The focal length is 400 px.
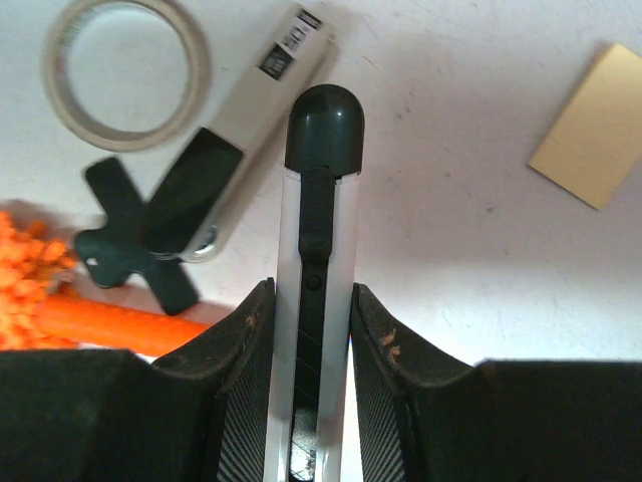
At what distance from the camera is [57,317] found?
0.216 m

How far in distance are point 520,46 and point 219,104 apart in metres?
0.178

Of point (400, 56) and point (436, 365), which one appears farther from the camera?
point (400, 56)

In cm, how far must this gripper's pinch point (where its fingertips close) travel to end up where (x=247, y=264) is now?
10.0

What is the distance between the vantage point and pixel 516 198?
0.233 metres

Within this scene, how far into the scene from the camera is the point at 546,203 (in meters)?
0.233

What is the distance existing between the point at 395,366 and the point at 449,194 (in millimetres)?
180

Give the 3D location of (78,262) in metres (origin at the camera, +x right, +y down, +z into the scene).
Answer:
(-0.147, 0.011, 0.241)

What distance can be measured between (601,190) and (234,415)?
9.79 inches

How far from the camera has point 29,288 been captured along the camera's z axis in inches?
8.29

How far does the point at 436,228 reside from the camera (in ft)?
0.773

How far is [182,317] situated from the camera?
24.1cm

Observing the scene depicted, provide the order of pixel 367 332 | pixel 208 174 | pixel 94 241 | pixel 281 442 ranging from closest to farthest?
pixel 367 332 → pixel 281 442 → pixel 208 174 → pixel 94 241

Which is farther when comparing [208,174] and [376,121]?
[376,121]

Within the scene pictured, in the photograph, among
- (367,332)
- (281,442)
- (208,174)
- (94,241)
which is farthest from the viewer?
(94,241)

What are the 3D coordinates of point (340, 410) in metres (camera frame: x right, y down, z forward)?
(0.007, 0.053, 0.127)

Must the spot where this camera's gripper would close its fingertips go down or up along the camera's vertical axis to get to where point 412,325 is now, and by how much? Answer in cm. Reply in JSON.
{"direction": "down", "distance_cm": 3.1}

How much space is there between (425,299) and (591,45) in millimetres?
174

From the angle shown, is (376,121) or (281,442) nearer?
(281,442)

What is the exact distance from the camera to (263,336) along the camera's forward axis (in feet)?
0.328

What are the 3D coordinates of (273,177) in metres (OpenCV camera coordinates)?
(-0.028, -0.040, 0.236)

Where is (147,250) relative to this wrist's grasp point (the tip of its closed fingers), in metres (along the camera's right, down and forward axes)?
(-0.077, -0.015, 0.031)

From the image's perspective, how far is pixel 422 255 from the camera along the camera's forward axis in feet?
0.777

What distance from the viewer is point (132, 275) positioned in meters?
0.241

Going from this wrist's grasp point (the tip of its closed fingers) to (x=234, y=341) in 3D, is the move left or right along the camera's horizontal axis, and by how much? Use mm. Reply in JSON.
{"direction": "left", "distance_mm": 17}

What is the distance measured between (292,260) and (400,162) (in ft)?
0.433

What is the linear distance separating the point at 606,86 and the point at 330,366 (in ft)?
0.735
